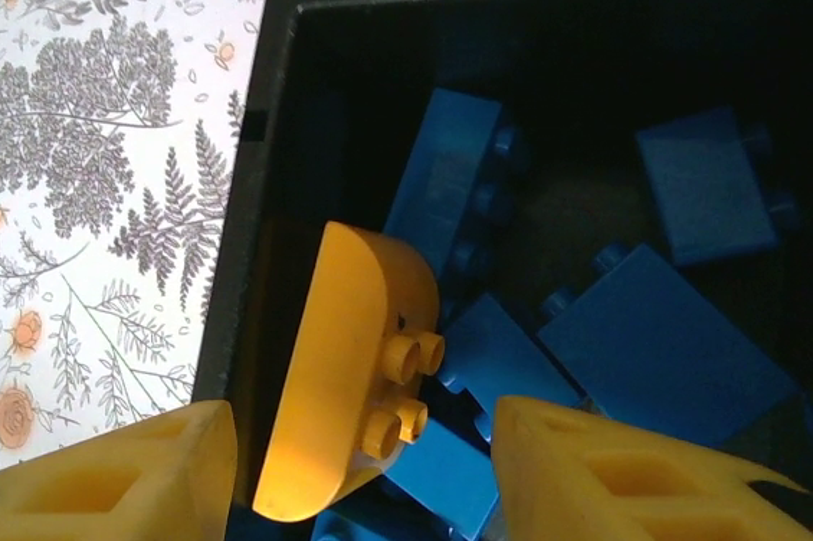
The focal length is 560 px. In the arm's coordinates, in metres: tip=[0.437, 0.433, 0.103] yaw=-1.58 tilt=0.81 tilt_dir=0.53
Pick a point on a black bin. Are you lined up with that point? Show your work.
Black bin: pixel (252, 225)
Going straight down, the gripper lands at: (455, 398)
Error right in the image ≈ -0.025 m
Error up in the image ≈ 0.037 m
Image right, in the arm's axes = (cos(yaw), sin(yaw)) = (cos(-1.58), sin(-1.58)) = (-0.009, -1.000)
Image up, in the arm's axes = (-sin(yaw), cos(yaw)) = (1.000, -0.009)
Move = error right * image right + error up * image up = -0.025 * (-0.009, -1.000) + 0.037 * (1.000, -0.009) = (0.037, 0.025) m
New position = tip + move = (0.437, 0.433) + (0.037, 0.025) = (0.474, 0.458) m
Distance to move = sqrt(0.037^2 + 0.025^2) = 0.045 m
Lined up (within 0.02 m)? 0.045 >= 0.02, so no
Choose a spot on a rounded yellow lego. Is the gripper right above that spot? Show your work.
Rounded yellow lego: pixel (346, 354)
Going straight down, the gripper lands at: (455, 398)
Error right in the image ≈ -0.010 m
Error up in the image ≈ 0.012 m
Image right, in the arm's axes = (cos(yaw), sin(yaw)) = (cos(-1.58), sin(-1.58)) = (-0.009, -1.000)
Image up, in the arm's axes = (-sin(yaw), cos(yaw)) = (1.000, -0.009)
Move = error right * image right + error up * image up = -0.010 * (-0.009, -1.000) + 0.012 * (1.000, -0.009) = (0.012, 0.010) m
New position = tip + move = (0.437, 0.433) + (0.012, 0.010) = (0.449, 0.443) m
Distance to move = sqrt(0.012^2 + 0.010^2) = 0.016 m
Lined up (within 0.02 m)? 0.016 < 0.02, so yes
